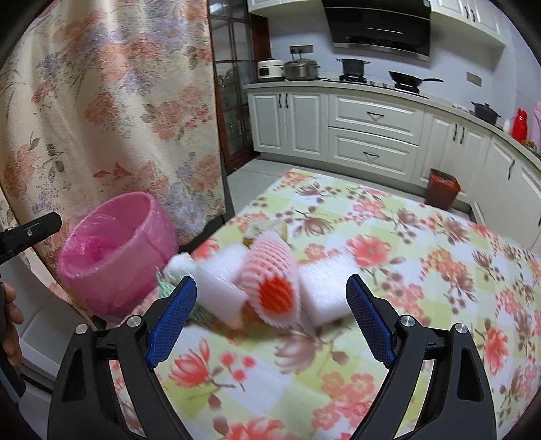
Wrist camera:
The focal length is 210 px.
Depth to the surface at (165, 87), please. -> 15.8 inches, roughly.
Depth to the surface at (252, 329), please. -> 9.0 inches, roughly.
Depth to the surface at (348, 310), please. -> 8.2 inches, roughly.
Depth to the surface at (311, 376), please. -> 7.0 inches, roughly.
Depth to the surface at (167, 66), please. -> 14.7 inches, roughly.
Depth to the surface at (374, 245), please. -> 12.2 inches, roughly.
